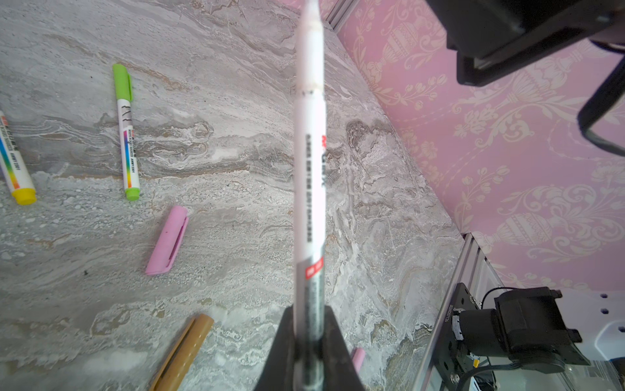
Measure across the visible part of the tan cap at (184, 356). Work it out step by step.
Physical size ≈ 1.9 cm
Endpoints: (171, 349), (192, 361)
Size in the image = √((192 − 171)² + (361 − 349)²) = 24 px
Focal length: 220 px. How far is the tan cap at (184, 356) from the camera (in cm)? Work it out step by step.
Depth = focal length × physical size / size in the image = 220 × 1.9 / 24 = 17.4 cm
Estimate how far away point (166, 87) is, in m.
0.262
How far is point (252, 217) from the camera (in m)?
0.256
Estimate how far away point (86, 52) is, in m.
0.226
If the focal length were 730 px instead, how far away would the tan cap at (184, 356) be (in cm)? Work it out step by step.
Depth = focal length × physical size / size in the image = 730 × 1.9 / 24 = 57.8 cm
